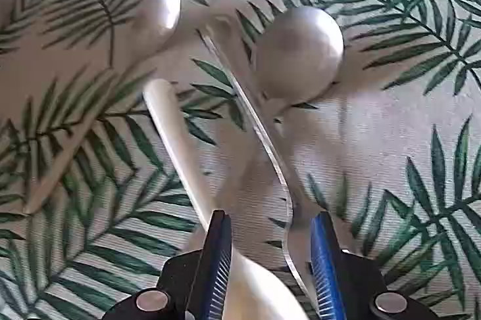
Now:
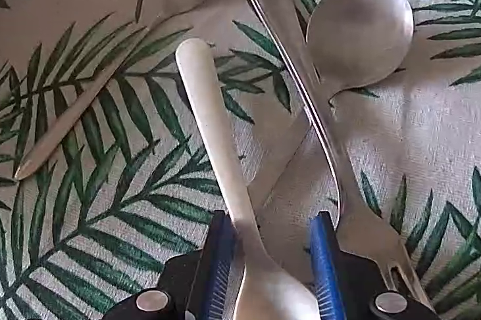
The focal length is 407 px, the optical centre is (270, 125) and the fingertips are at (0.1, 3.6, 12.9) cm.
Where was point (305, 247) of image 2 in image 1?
[267, 240]
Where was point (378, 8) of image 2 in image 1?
[311, 34]
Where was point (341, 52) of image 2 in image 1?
[282, 76]
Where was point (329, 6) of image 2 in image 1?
[270, 37]
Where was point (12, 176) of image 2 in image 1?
[22, 211]
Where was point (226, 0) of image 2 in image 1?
[183, 41]
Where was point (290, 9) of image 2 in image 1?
[238, 43]
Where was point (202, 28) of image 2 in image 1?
[166, 68]
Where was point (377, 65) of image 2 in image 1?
[312, 84]
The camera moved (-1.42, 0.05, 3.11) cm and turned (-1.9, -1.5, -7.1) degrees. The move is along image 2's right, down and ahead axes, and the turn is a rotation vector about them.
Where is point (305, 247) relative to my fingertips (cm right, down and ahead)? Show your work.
Match in image 1: (267, 240)
Lens distortion: small
Corrected for the turn = (267, 240) rotated by (1.9, 1.5, 7.1) degrees = (264, 225)
Parallax in x = 264 - 305 = -41 px
Pixels from centre = 264 - 270 = -6 px
Depth = (focal length * move right - pixels from centre * move ahead) / parallax = (407 * (-1.42) - (-6) * 3.11) / (-41) = (-577.94 - (-18.66)) / (-41) = -559.28 / (-41) = 13.6 cm
Right of the camera = (x - centre x) * depth / focal length = (305 - 270) * 13.6 / 407 = 1.2 cm
Down from the camera = (y - centre y) * depth / focal length = (247 - 125) * 13.6 / 407 = 4.1 cm
Offset = (right, down, depth) - fingertips = (1.2, 4.1, 13.6) - (0.1, 3.6, 12.9) = (1.1, 0.5, 0.7) cm
Between the fingers? maybe
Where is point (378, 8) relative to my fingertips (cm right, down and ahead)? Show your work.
Match in image 1: (311, 34)
Lens distortion: too large to triangulate
Depth by eye ~ 15.5 cm
Right of the camera ~ 4.4 cm
Down from the camera ~ -4.7 cm
Offset = (right, down, depth) - fingertips = (4.4, -4.7, 15.5) - (0.1, 3.6, 12.9) = (4.3, -8.3, 2.6) cm
Between the fingers? no
